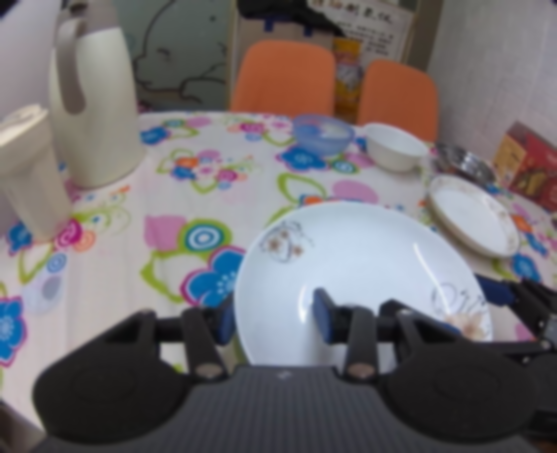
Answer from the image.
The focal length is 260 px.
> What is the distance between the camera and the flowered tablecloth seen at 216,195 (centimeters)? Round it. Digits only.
30
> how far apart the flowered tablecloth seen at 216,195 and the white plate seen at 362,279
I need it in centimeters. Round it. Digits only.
20
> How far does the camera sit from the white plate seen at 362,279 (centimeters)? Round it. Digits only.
18
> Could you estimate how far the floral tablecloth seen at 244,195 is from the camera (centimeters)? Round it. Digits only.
30
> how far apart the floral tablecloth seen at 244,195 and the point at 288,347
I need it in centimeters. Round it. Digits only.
20
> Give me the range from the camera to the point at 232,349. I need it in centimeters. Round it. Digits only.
17
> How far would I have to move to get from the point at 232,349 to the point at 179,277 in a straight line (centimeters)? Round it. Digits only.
8
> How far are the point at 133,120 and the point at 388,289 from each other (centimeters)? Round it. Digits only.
37
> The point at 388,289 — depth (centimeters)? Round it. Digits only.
18
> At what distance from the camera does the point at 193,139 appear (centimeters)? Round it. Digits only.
40
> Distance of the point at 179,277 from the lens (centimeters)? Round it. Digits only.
21
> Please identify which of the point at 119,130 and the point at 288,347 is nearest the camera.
point at 288,347
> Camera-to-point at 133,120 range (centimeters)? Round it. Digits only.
29
